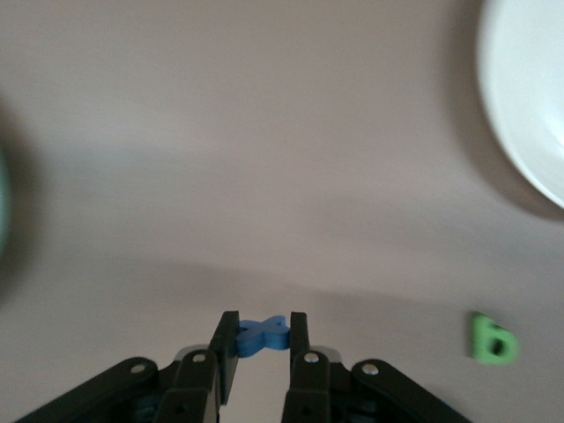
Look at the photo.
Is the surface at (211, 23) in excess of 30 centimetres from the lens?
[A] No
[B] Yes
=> [A]
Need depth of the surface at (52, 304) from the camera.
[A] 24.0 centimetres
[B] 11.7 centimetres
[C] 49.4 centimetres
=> [A]
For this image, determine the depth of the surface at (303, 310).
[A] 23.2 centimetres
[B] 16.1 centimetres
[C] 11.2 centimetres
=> [A]
